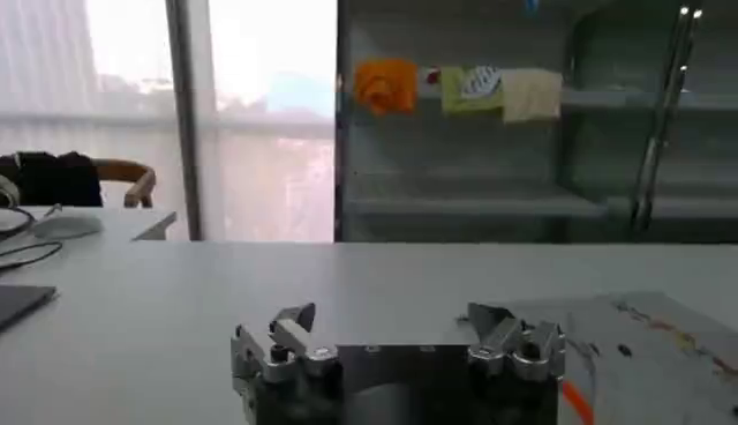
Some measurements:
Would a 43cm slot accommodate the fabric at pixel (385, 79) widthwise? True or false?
true
